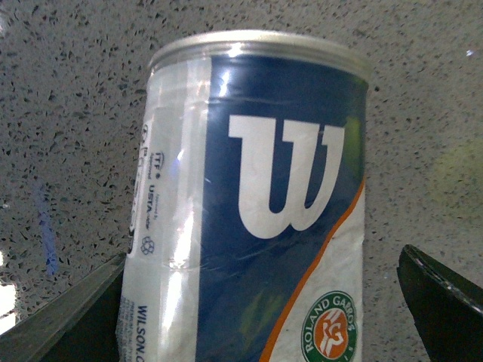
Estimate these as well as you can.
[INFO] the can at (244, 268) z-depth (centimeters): 7
